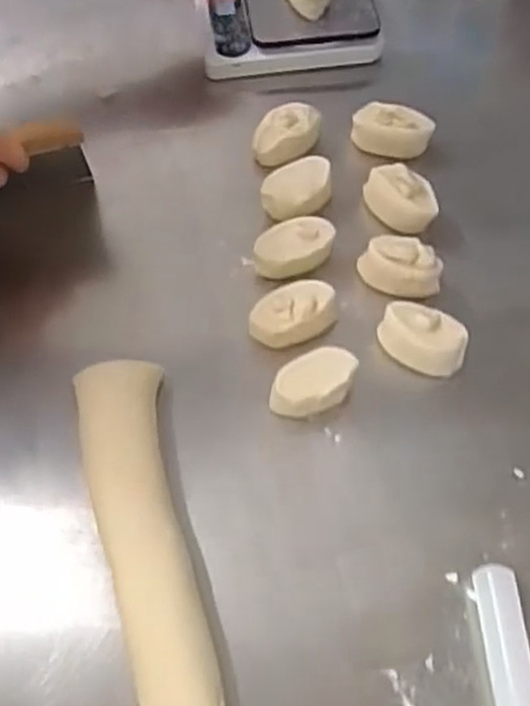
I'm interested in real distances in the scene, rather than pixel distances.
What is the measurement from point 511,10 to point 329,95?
235 mm

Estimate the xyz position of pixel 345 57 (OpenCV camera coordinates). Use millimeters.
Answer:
(78, -287, 734)

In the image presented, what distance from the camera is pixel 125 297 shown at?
771 millimetres

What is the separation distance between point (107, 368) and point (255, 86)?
342mm

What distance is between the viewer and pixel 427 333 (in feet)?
1.889

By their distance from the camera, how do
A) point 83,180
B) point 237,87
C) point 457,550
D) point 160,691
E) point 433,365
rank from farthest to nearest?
point 237,87 > point 83,180 > point 433,365 > point 457,550 > point 160,691

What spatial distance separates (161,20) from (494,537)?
1.835 ft

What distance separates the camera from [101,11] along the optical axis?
0.779 meters

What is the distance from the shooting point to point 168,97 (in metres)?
0.784

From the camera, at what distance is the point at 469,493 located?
0.547m

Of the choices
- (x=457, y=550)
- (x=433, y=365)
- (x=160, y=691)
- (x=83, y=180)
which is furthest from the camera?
(x=83, y=180)

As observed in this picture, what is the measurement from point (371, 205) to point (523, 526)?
0.283 meters

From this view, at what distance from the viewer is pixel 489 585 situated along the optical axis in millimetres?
510

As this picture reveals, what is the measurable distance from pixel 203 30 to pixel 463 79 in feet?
1.059

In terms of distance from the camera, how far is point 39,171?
669 mm

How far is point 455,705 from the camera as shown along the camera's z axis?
490 mm

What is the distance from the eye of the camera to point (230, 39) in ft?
2.397

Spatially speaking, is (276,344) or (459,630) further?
(276,344)

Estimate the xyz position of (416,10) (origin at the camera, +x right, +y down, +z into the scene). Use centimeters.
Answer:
(16.6, -37.6, 83.0)

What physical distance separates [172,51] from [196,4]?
2.11 inches

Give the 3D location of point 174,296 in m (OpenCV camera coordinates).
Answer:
(-0.090, -0.056, 0.761)

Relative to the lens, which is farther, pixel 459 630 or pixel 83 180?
pixel 83 180

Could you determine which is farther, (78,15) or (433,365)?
(78,15)
